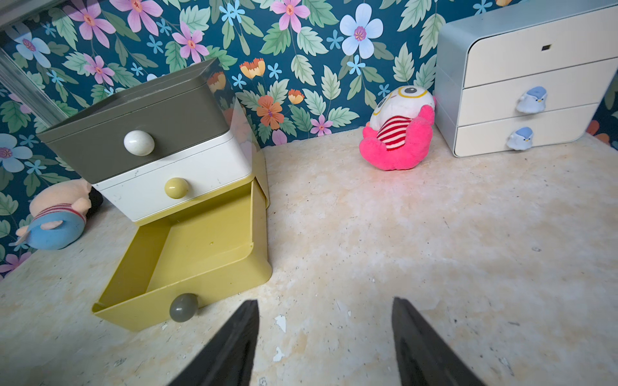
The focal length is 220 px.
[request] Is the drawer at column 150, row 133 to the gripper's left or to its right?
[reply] Left
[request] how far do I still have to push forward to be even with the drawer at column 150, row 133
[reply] Approx. 20.8 centimeters
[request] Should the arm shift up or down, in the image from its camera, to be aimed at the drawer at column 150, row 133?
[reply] Up
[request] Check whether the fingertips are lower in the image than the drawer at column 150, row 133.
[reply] Yes
